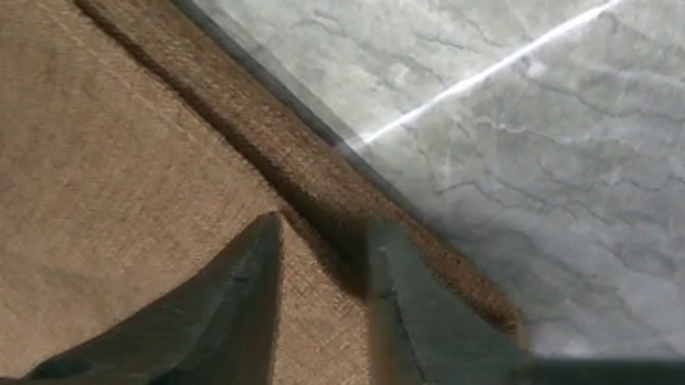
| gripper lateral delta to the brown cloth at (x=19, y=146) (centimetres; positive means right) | -8 |
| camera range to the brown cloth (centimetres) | 20 |
